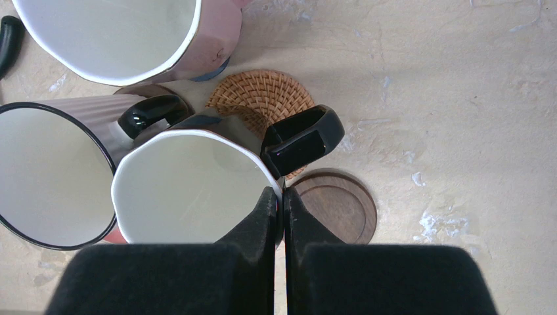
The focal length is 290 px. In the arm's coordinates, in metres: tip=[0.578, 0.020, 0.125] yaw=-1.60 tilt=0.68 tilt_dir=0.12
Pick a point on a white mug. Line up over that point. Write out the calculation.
White mug: at (60, 160)
Where the gripper would land: (295, 154)
Error right in the picture ≈ -0.146 m
Error up in the picture ≈ 0.008 m (as if seen from straight overhead; perspective puts the point's pixel below the landing spot)
Picture right, in the arm's axes = (cos(yaw), sin(yaw)) = (cos(-1.60), sin(-1.60)) = (-0.029, -1.000)
Picture up, in the arm's axes = (-sin(yaw), cos(yaw)) = (1.000, -0.029)
Move = error right × picture right + error up × picture up = -0.146 × (-0.029, -1.000) + 0.008 × (1.000, -0.029) = (0.012, 0.146) m
Goal = tip + move = (0.578, 0.020) + (0.012, 0.146) = (0.590, 0.166) m
Length of the move = √(0.012² + 0.146²) = 0.146 m
Lined up already (within 0.02 m)? 0.146 ≥ 0.02, so no
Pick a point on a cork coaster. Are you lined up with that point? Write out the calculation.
Cork coaster: at (260, 95)
Where the gripper would land: (295, 154)
Error right in the picture ≈ -0.028 m
Error up in the picture ≈ 0.049 m
Picture right, in the arm's axes = (cos(yaw), sin(yaw)) = (cos(-1.60), sin(-1.60)) = (-0.029, -1.000)
Picture up, in the arm's axes = (-sin(yaw), cos(yaw)) = (1.000, -0.029)
Move = error right × picture right + error up × picture up = -0.028 × (-0.029, -1.000) + 0.049 × (1.000, -0.029) = (0.050, 0.027) m
Goal = tip + move = (0.578, 0.020) + (0.050, 0.027) = (0.628, 0.047) m
Length of the move = √(0.050² + 0.027²) = 0.057 m
Lined up (within 0.02 m)? 0.057 ≥ 0.02, so no
